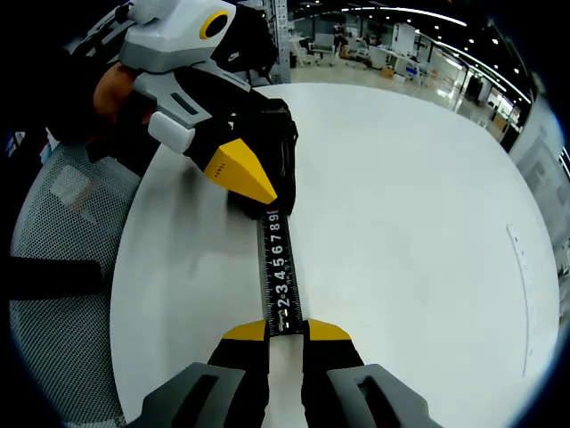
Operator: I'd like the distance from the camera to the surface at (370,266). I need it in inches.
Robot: 5.7 inches or so.
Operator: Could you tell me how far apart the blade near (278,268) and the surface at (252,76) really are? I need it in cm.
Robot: I'd say 103.6 centimeters.
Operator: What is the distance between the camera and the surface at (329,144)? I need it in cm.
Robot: It's about 22.0 centimeters away.
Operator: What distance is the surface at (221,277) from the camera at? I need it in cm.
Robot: The depth is 14.6 centimeters.
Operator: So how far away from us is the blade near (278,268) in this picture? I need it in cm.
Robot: That's 12.5 centimeters.
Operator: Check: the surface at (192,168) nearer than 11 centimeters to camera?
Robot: no
